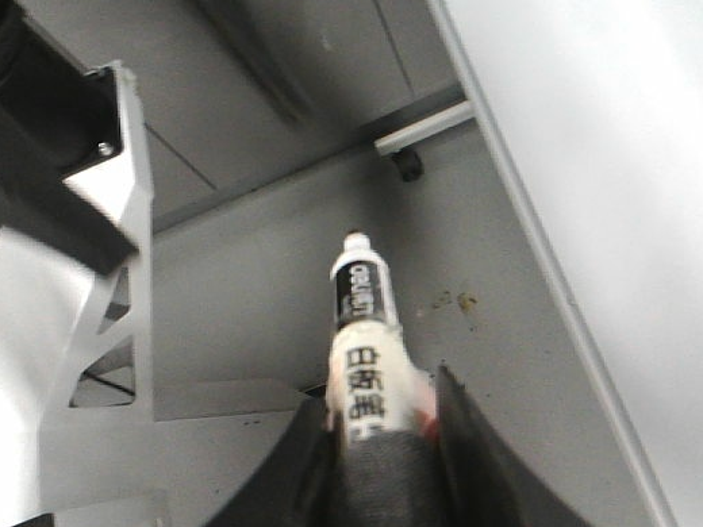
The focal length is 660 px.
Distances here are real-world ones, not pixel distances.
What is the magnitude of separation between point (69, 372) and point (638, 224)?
41.2 centimetres

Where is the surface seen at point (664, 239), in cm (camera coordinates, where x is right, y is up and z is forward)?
(16.1, 1.2, 33.9)

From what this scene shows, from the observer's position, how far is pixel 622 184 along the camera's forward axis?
0.36 m

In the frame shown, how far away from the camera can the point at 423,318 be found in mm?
1178

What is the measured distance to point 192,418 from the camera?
2.180 feet

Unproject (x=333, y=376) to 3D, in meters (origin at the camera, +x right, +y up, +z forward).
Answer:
(-0.004, -0.022, 0.131)

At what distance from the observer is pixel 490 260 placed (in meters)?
1.18

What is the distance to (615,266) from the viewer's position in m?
0.38

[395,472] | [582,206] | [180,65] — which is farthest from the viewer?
[180,65]

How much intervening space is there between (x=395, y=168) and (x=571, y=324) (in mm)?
922

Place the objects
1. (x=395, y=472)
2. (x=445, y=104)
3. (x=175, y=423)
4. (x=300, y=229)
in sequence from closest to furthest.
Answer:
(x=395, y=472) → (x=175, y=423) → (x=445, y=104) → (x=300, y=229)

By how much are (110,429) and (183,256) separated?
85.0cm

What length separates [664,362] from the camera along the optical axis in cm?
34.8

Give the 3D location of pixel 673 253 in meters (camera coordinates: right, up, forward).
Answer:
(0.163, 0.005, 0.334)

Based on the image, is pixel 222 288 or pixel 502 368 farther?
pixel 222 288

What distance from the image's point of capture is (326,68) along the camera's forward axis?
1107 mm

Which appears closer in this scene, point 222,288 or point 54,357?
point 54,357

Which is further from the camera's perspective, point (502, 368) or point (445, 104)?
point (445, 104)

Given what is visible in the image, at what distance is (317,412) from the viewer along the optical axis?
11.2cm

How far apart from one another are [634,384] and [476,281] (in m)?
0.80

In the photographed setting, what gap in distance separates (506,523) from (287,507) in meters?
0.03

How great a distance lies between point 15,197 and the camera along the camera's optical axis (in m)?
0.14

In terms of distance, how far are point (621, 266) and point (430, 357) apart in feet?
2.58
